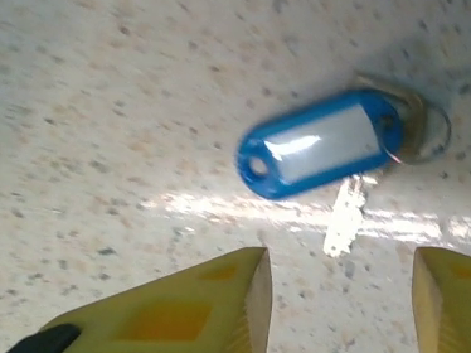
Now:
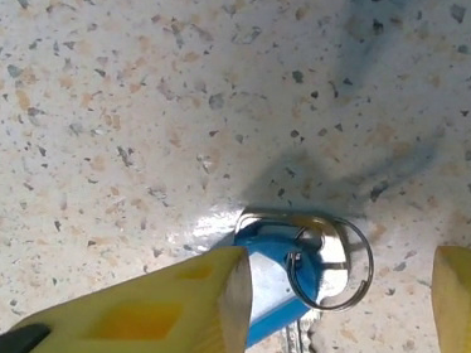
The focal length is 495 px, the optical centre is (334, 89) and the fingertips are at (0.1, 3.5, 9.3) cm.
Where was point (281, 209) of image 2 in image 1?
[388, 82]
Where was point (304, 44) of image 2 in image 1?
out of view
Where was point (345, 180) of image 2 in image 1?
[446, 72]
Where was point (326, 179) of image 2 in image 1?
[432, 67]
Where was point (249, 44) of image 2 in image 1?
out of view
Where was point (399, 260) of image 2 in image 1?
[462, 151]
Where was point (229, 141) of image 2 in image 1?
[368, 16]
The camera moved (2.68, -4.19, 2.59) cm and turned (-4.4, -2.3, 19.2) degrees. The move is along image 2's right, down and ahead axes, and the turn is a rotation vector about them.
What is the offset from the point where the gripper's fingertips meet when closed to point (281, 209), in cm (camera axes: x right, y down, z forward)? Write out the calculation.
Same point in image 1: (388, 82)
Lens distortion: small
With the camera's turn undone = (388, 82) rotated by (4.4, 2.3, -19.2) degrees = (396, 24)
Parallax in y = 24 - 209 = -185 px
Pixels from centre = 24 - 89 = -65 px
Depth = (focal length * move down - pixels from centre * move ahead) / parallax = (495 * (-4.19) - (-65) * 2.59) / (-185) = (-2074.05 - (-168.35)) / (-185) = -1905.7 / (-185) = 10.3 cm
Right of the camera = (x - centre x) * depth / focal length = (281 - 334) * 10.3 / 495 = -1.1 cm
Down from the camera = (y - centre y) * depth / focal length = (209 - 89) * 10.3 / 495 = 2.5 cm
Offset = (right, down, depth) - fingertips = (-1.1, 2.5, 10.3) - (0.1, 3.5, 9.3) = (-1.2, -1.0, 1.0) cm
Would the fingertips close on that exact spot? maybe
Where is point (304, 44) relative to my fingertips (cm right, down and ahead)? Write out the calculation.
Same point in image 1: out of view, so can't triangulate
Depth by eye: about 9.2 cm
Right of the camera = (x - centre x) * depth / focal length = (304 - 334) * 9.2 / 495 = -0.6 cm
Down from the camera = (y - centre y) * depth / focal length = (44 - 89) * 9.2 / 495 = -0.8 cm
Offset = (right, down, depth) - fingertips = (-0.6, -0.8, 9.2) - (0.1, 3.5, 9.3) = (-0.7, -4.3, -0.1) cm
Would the fingertips close on that exact spot? no
